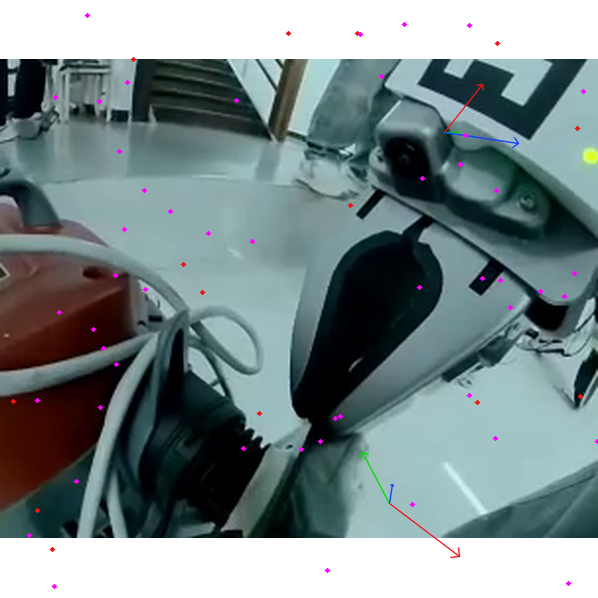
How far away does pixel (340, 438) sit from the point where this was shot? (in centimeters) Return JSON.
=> {"result_cm": 12.9}
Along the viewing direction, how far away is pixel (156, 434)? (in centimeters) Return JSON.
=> {"result_cm": 11.2}
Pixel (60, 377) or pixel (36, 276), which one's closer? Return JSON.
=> {"result": "pixel (60, 377)"}
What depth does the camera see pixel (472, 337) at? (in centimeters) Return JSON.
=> {"result_cm": 10.5}
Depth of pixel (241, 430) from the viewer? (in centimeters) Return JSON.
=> {"result_cm": 13.7}
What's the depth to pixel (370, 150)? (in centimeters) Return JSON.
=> {"result_cm": 138.4}
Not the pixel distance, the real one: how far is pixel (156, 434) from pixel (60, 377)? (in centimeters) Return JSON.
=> {"result_cm": 5.1}
